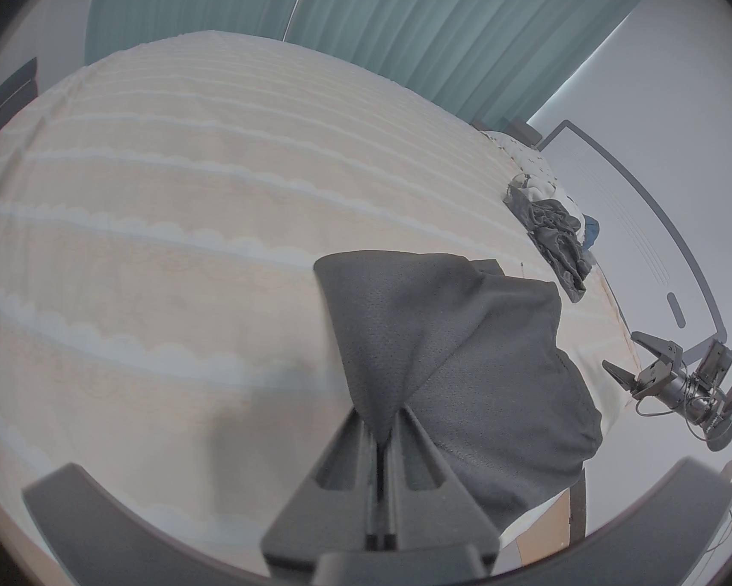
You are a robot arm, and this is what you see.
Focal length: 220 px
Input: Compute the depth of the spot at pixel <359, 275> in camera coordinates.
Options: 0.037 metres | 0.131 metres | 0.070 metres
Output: 0.131 metres
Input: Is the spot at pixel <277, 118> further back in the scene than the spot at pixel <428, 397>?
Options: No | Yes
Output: Yes
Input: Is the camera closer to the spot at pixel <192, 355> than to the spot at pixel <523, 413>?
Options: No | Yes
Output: Yes
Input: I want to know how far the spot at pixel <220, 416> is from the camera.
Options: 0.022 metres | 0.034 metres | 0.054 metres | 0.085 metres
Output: 0.085 metres
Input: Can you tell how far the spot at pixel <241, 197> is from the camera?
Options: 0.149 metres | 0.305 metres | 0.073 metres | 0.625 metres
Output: 0.149 metres
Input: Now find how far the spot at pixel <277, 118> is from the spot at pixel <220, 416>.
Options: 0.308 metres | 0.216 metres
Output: 0.308 metres
